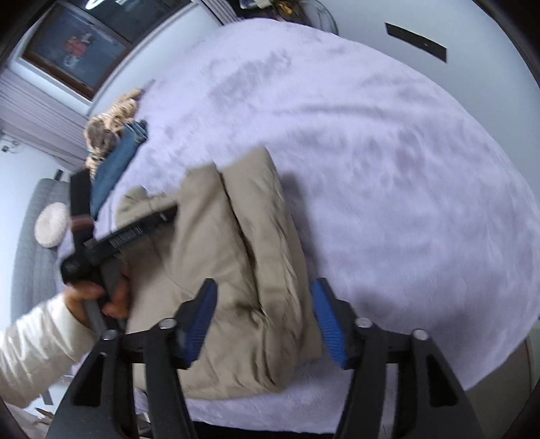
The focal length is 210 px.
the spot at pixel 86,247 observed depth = 13.8 cm
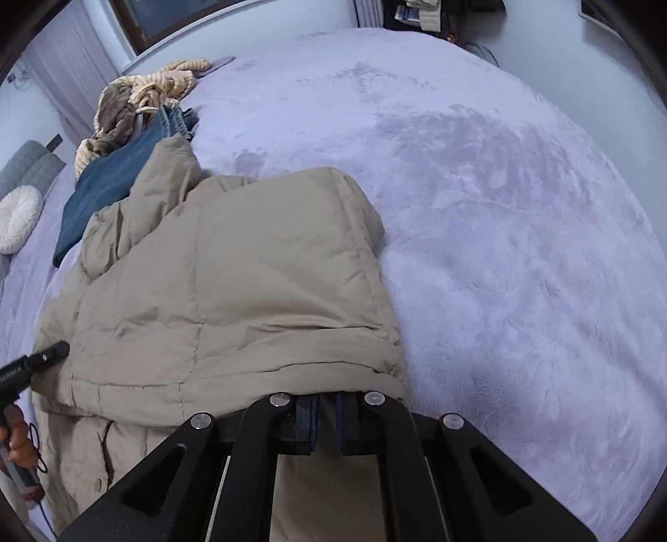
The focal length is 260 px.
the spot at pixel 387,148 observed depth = 22.9 cm
